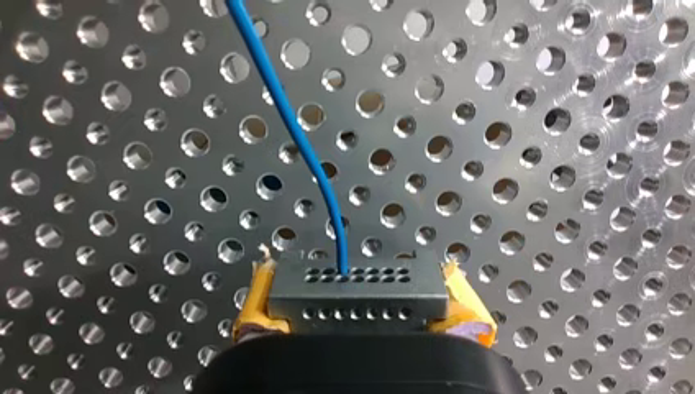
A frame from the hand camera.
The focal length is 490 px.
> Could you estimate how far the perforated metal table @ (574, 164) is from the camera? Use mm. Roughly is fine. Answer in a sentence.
The perforated metal table @ (574, 164) sits 173 millimeters from the camera.
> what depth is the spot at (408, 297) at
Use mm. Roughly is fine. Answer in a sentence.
The image puts the spot at (408, 297) at a depth of 112 millimeters.
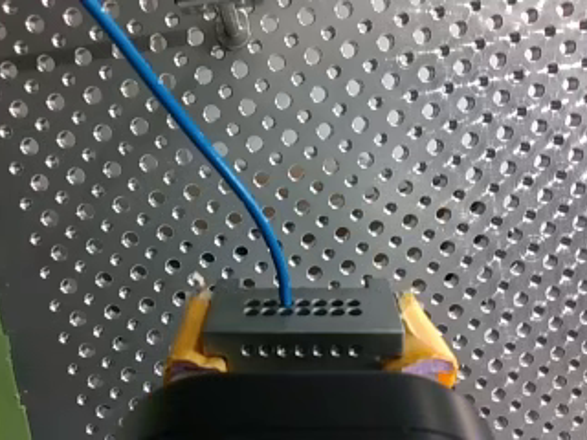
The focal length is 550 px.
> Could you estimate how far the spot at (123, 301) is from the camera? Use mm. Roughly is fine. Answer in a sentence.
The spot at (123, 301) sits 321 millimeters from the camera.
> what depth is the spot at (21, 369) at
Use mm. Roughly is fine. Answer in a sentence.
The image puts the spot at (21, 369) at a depth of 325 millimeters.
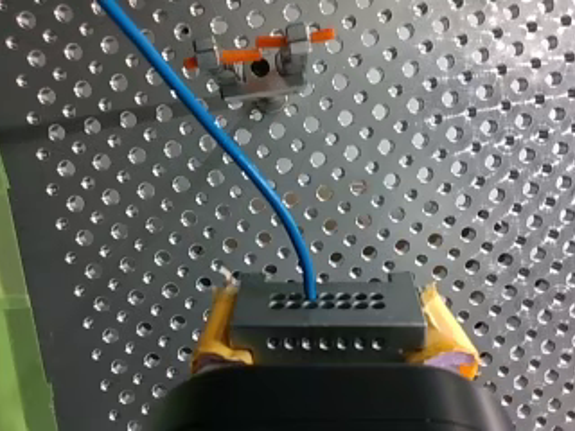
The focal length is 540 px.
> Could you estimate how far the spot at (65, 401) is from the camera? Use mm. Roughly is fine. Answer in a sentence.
The spot at (65, 401) sits 334 millimeters from the camera.
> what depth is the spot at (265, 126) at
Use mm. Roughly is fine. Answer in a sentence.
The image puts the spot at (265, 126) at a depth of 309 millimeters.
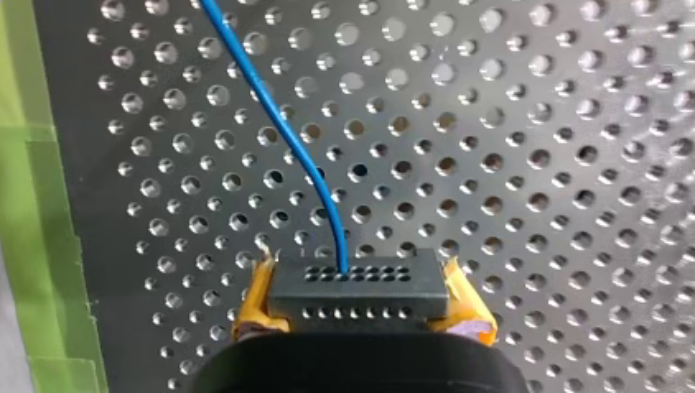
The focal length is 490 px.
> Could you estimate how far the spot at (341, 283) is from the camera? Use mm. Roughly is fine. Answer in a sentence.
The spot at (341, 283) sits 116 millimeters from the camera.
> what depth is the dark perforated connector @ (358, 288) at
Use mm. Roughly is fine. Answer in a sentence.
The image puts the dark perforated connector @ (358, 288) at a depth of 114 millimeters.
